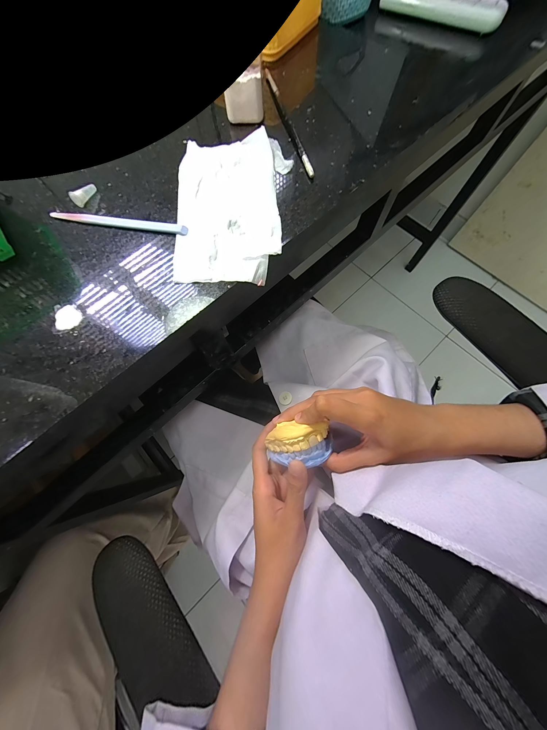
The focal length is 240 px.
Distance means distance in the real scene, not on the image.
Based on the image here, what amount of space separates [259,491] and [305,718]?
13.1 centimetres

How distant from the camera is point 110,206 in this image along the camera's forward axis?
24.3cm

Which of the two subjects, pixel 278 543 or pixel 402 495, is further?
pixel 278 543

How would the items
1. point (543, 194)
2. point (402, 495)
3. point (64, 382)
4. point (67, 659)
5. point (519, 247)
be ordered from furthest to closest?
point (519, 247), point (543, 194), point (67, 659), point (64, 382), point (402, 495)

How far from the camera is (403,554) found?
152 millimetres

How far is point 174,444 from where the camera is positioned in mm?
401

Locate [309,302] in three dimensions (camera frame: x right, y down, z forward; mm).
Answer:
(63, -110, 428)

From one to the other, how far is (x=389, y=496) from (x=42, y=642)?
1.649 feet

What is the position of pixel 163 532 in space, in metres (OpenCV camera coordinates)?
(-0.288, 0.440, 0.635)

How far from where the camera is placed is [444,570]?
13.7cm

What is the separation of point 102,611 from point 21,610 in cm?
21.3

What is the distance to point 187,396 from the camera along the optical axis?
0.32 m

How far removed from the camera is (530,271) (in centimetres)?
95.4

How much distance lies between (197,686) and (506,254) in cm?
146.5

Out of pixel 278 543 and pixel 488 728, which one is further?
pixel 278 543

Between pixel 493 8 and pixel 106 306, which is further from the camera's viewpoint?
pixel 493 8

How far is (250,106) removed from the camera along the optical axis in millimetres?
260

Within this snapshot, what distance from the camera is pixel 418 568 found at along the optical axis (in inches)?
5.69

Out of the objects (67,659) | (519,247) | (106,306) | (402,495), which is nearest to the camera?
(402,495)

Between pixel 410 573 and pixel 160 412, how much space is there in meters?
0.28

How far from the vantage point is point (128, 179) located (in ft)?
0.83

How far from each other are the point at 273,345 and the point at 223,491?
0.24 metres

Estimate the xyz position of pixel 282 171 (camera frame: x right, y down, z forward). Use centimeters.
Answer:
(0.9, -19.9, 24.8)
